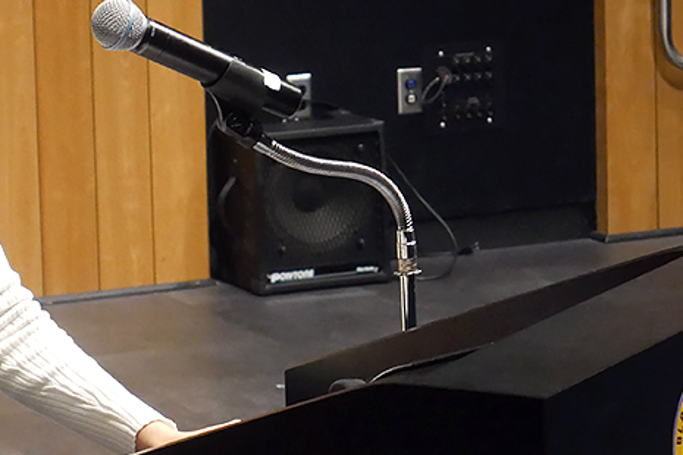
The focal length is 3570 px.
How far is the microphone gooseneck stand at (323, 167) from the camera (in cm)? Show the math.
Opposite edges: (212, 93), (416, 316)
True size ≈ 34.1 cm
Size in the image = √((416 − 212)² + (316 − 93)²) = 302 px
Distance = focal length × true size / size in the image = 3570 × 34.1 / 302 = 403.1 cm
